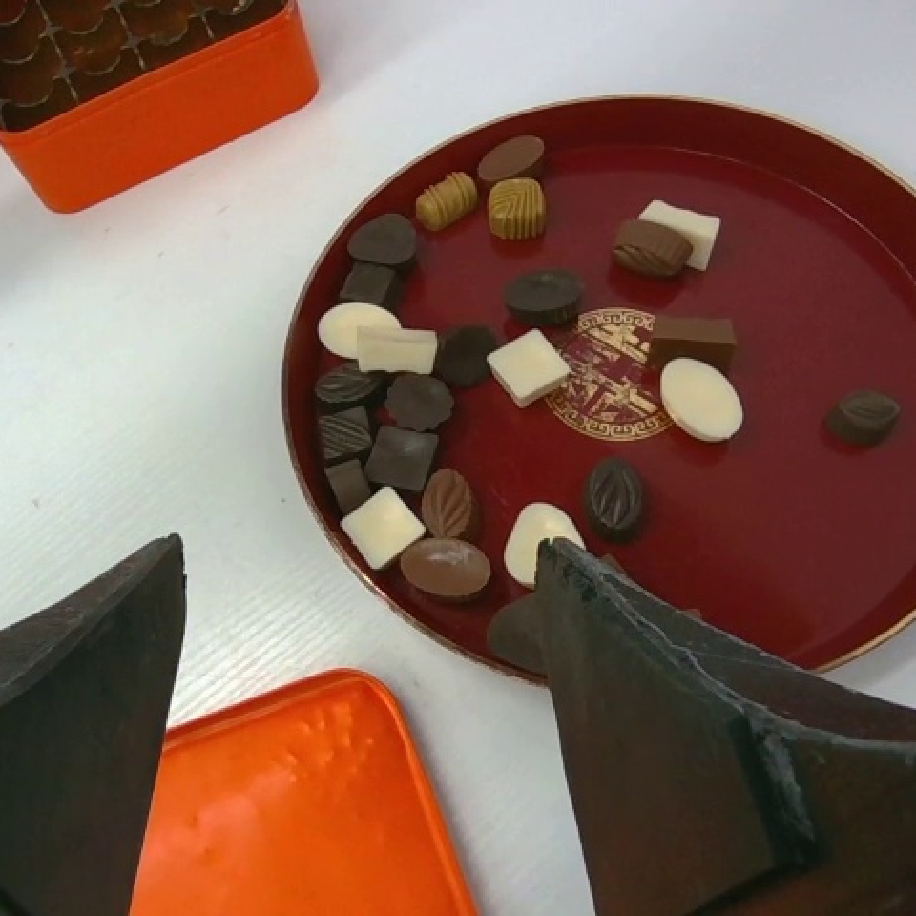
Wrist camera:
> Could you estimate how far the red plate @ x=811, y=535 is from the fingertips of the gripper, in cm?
Approx. 25.3 centimeters
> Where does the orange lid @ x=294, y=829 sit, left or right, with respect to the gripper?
Left
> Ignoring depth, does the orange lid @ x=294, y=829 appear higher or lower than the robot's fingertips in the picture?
Lower
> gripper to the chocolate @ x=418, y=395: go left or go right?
Right
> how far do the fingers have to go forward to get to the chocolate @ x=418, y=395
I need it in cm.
Approx. 17.3 centimeters
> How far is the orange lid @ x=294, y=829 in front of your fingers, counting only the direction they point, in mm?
Approx. 8 millimeters
